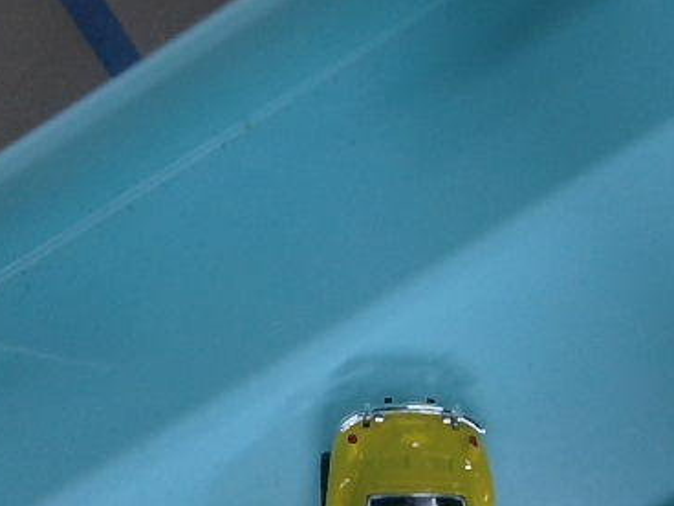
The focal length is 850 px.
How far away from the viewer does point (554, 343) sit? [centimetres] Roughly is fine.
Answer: Roughly 23 cm.
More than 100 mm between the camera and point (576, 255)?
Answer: Yes.
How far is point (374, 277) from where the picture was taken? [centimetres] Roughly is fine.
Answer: Roughly 23 cm.
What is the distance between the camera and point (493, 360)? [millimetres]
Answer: Roughly 235 mm.
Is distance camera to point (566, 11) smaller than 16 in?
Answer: Yes.
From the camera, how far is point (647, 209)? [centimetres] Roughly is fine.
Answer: Roughly 23 cm.
